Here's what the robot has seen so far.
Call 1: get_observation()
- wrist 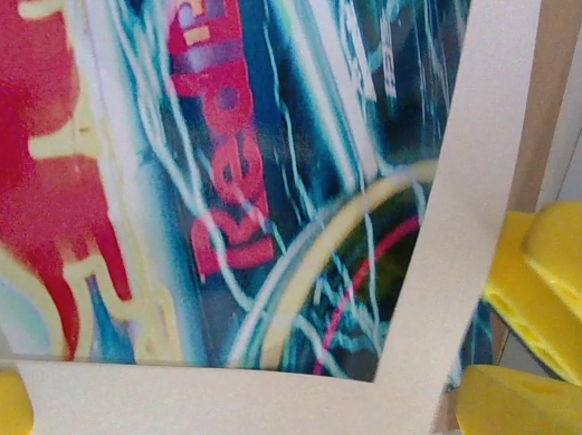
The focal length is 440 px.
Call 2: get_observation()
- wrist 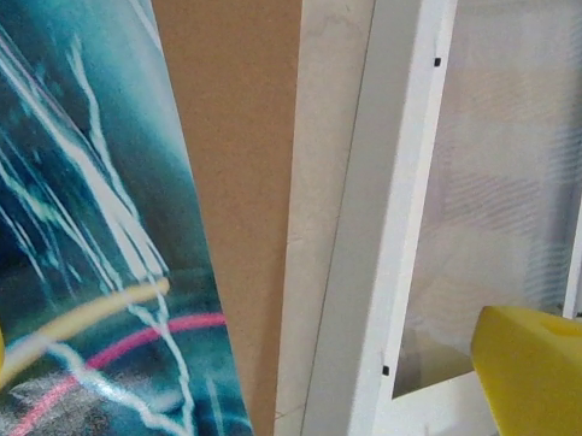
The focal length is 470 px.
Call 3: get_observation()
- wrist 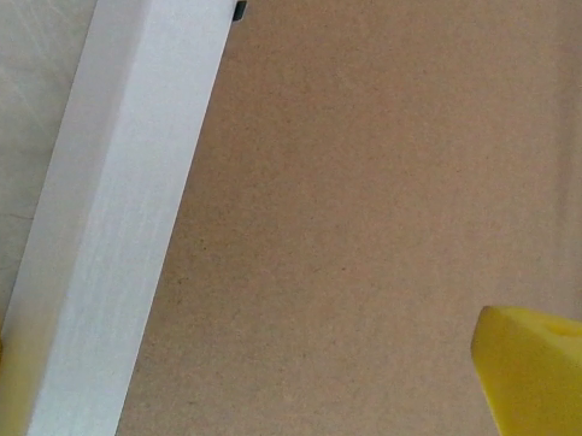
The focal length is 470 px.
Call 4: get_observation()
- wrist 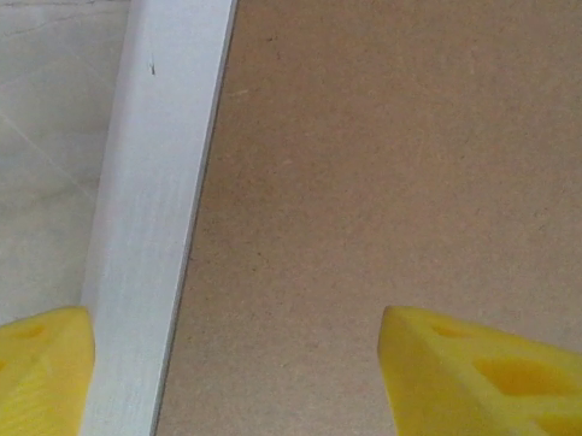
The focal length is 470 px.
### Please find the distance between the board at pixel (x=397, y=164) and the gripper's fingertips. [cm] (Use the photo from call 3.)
10.6 cm

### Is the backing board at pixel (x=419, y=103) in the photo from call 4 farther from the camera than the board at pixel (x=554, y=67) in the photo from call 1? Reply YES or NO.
NO

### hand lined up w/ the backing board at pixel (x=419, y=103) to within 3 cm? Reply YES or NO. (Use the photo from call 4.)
NO

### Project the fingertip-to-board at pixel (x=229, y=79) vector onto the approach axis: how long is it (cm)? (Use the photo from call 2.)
10.1 cm

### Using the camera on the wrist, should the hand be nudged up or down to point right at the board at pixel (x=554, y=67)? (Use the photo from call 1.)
up

